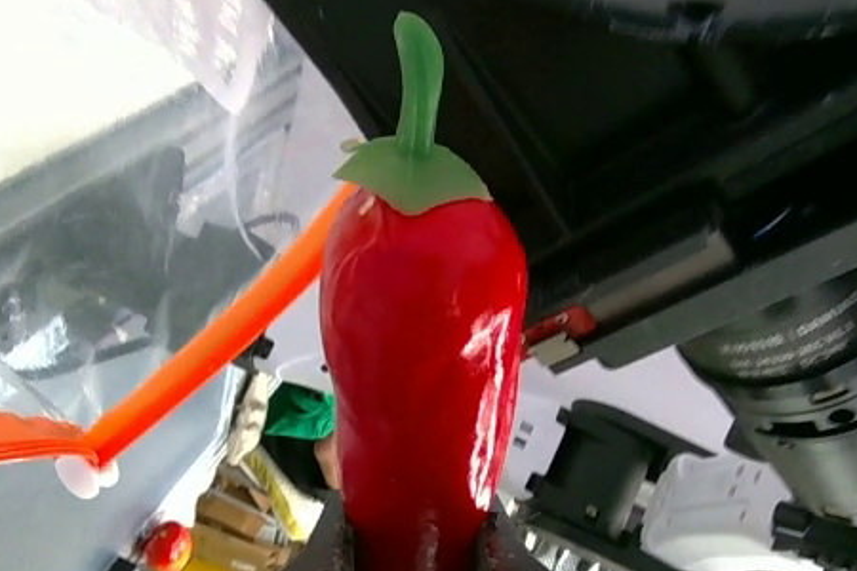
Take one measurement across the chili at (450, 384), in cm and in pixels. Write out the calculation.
Real span: about 2.8 cm
Endpoints: (332, 384), (518, 384)
Span in the image = 518 - 332 = 186 px
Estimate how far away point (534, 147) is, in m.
0.142
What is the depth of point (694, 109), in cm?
13.4
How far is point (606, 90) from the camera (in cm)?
13.4
